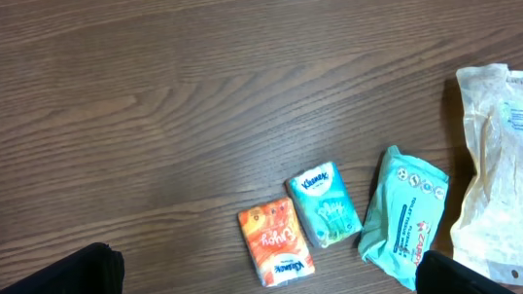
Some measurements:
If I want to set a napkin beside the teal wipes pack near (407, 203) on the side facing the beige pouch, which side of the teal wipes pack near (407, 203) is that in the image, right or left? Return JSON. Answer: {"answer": "right"}
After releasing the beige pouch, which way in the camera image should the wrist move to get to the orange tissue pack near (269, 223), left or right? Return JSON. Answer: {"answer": "left"}
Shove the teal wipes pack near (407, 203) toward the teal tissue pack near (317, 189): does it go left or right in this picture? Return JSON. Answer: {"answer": "left"}
